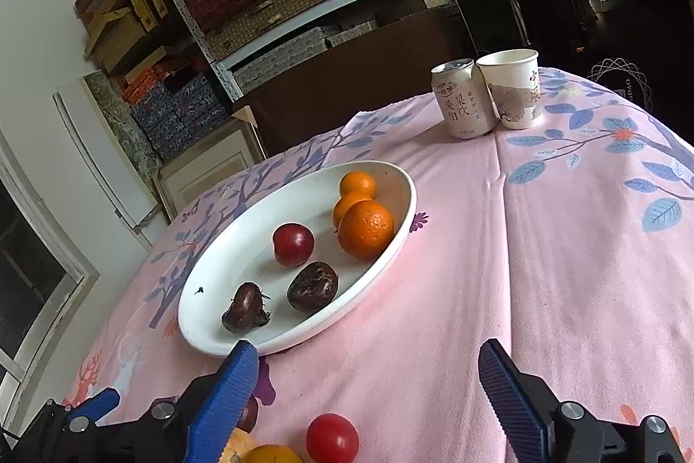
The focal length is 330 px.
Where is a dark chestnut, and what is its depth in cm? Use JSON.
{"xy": [312, 289], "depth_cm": 23.0}
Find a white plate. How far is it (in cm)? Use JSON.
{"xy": [239, 255], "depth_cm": 36.6}
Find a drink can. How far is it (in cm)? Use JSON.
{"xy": [460, 89], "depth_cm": 32.4}
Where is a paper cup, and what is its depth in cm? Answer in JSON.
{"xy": [510, 73], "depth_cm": 28.3}
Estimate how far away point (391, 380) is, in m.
0.186
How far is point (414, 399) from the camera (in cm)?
17.1
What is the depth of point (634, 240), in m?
0.161
